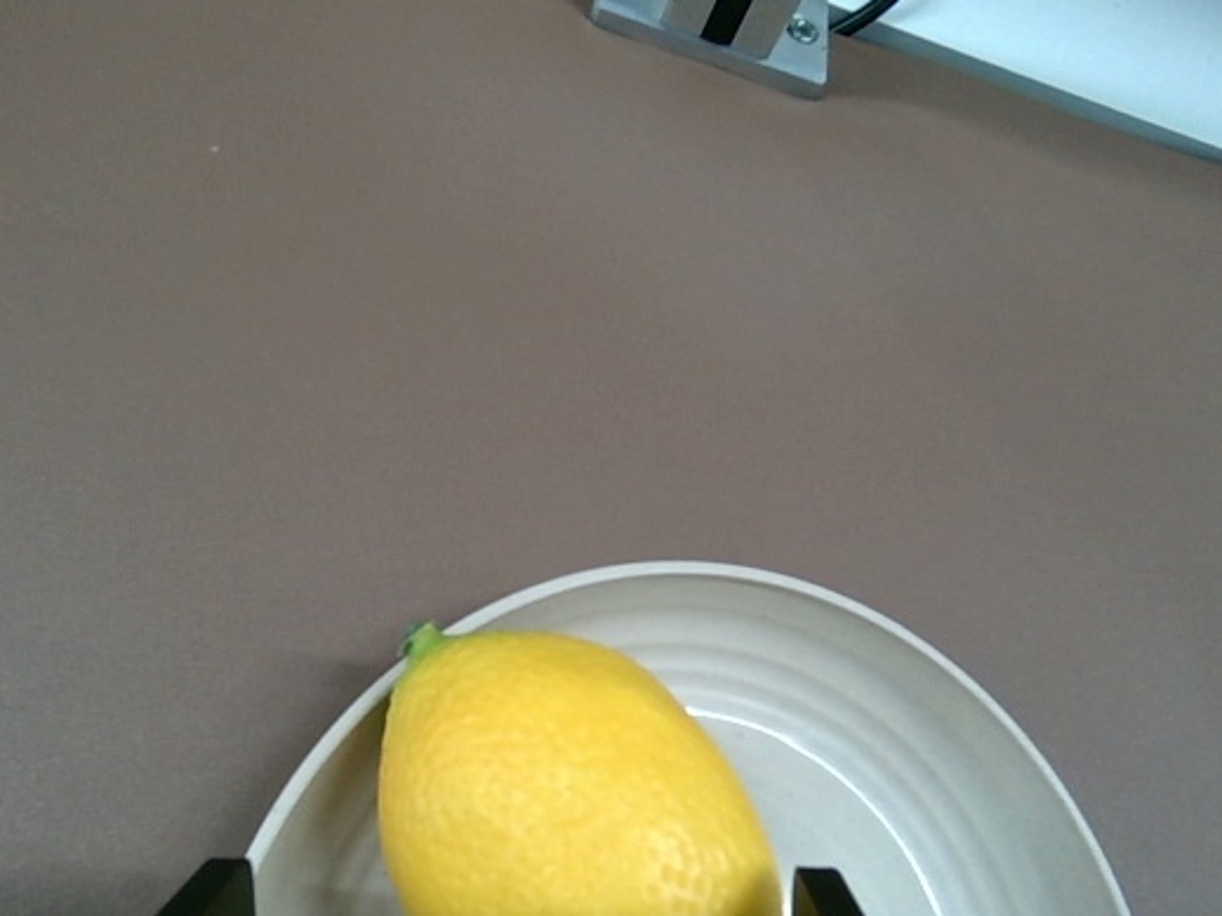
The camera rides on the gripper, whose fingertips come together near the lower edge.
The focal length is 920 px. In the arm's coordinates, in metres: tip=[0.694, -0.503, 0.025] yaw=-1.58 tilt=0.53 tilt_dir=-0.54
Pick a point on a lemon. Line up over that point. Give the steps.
Lemon: at (582, 867)
Spot straight below the gripper: (524, 910)
Gap right in the image ≈ -0.001 m
Gap up in the image ≈ 0.005 m
Image right, in the arm's axes = (cos(yaw), sin(yaw)) = (cos(-1.58), sin(-1.58)) = (-0.009, -1.000)
Image up, in the arm's axes = (-sin(yaw), cos(yaw)) = (1.000, -0.009)
Move = gap right · image right + gap up · image up = -0.001 · (-0.009, -1.000) + 0.005 · (1.000, -0.009) = (0.005, 0.001) m
New position = tip + move = (0.694, -0.503) + (0.005, 0.001) = (0.699, -0.502) m
Length of the move = √(0.005² + 0.001²) = 0.005 m
Lined up before the move (within 0.02 m)? 0.005 < 0.02, so yes
